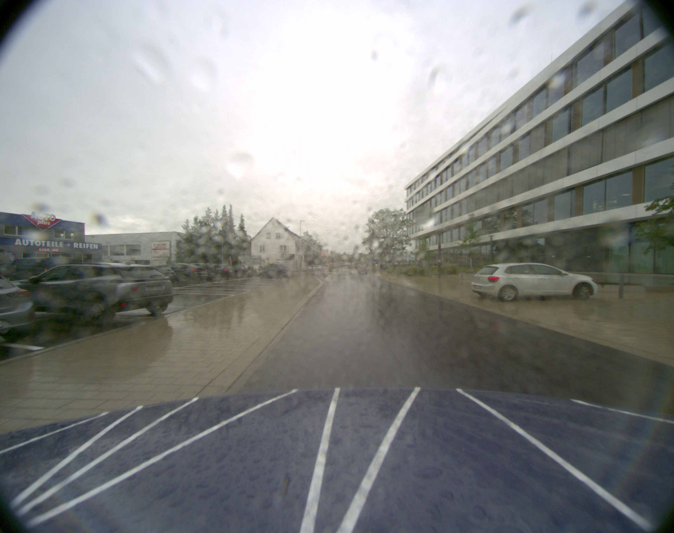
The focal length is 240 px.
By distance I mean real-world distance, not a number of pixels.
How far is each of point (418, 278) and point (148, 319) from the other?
23.7m

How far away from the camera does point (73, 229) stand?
39.7 meters

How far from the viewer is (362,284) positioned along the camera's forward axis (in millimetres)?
47109

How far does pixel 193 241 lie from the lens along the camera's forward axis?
55.2 metres

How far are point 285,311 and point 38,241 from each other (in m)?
47.1

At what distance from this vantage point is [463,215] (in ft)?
146

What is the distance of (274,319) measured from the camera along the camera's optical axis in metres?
7.49

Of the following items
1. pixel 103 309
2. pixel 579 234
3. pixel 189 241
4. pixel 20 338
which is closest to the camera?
pixel 20 338

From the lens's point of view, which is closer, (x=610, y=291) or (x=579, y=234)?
(x=610, y=291)

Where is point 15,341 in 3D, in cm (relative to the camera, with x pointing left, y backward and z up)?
(611, -447, -135)

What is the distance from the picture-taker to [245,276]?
97.3 ft

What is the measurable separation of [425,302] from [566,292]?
479cm

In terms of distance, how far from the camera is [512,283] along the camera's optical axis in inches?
340

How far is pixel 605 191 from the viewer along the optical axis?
2144 cm

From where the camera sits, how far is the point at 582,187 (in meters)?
23.4

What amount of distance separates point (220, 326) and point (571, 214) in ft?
110

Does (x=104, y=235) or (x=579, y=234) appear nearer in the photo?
(x=579, y=234)

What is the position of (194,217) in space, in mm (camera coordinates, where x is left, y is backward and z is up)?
(33854, -55750, 12131)

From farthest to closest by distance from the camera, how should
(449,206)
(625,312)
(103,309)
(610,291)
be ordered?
(449,206), (610,291), (625,312), (103,309)

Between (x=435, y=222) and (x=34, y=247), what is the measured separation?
6972cm

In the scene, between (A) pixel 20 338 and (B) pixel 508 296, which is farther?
(B) pixel 508 296

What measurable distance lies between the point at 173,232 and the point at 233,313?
228ft

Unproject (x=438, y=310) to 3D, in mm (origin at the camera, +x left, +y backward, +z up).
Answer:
(-3529, -8319, -1456)
